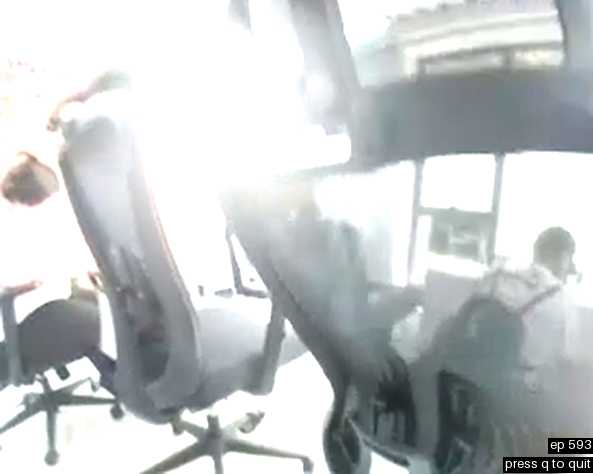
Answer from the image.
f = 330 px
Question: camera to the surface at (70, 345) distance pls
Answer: 1.56 m

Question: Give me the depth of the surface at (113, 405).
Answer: 2.02 m

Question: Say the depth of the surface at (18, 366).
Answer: 1.41 m

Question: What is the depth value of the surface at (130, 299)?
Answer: 1.11 m

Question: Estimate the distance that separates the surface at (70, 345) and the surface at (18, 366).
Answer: 0.33 m

